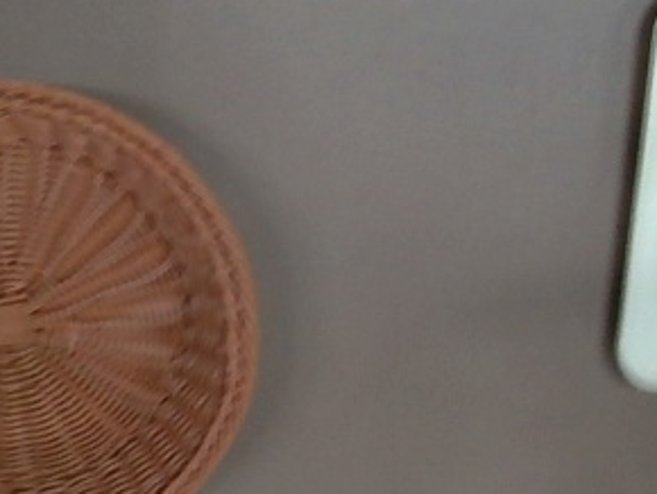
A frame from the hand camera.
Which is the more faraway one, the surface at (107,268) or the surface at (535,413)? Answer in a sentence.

When the surface at (107,268) and the surface at (535,413) are compared by camera distance, the farther is the surface at (535,413).

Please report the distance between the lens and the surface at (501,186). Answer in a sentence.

Looking through the camera, the surface at (501,186) is about 575 millimeters away.

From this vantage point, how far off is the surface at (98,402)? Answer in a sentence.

Measured from the camera, the surface at (98,402) is 534 millimeters away.

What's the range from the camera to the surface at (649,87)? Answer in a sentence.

The distance between the lens and the surface at (649,87) is 579 millimeters.

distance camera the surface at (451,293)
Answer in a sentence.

Looking through the camera, the surface at (451,293) is about 586 millimeters away.

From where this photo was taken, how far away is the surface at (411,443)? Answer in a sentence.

From the viewpoint of this photo, the surface at (411,443) is 606 millimeters away.

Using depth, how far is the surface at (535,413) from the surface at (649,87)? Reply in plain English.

Straight-line distance, the surface at (535,413) to the surface at (649,87): 225 millimeters.

